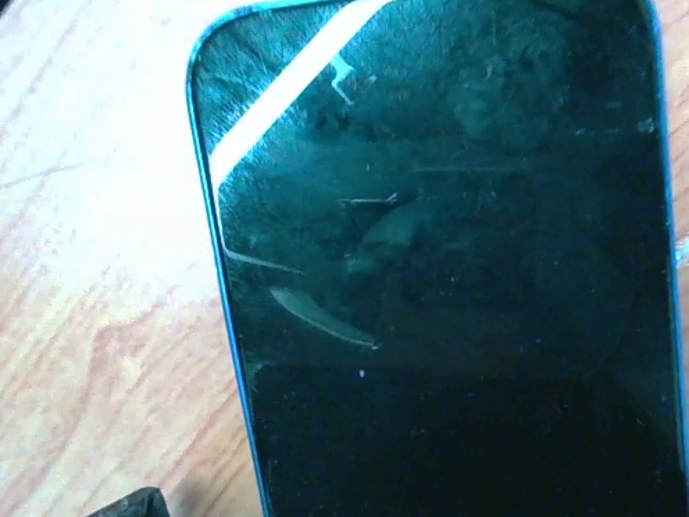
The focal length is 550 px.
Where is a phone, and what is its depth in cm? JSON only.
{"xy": [435, 167], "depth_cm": 8.4}
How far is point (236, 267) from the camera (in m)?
0.09
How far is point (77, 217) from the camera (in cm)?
9.4
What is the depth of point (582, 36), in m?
0.08
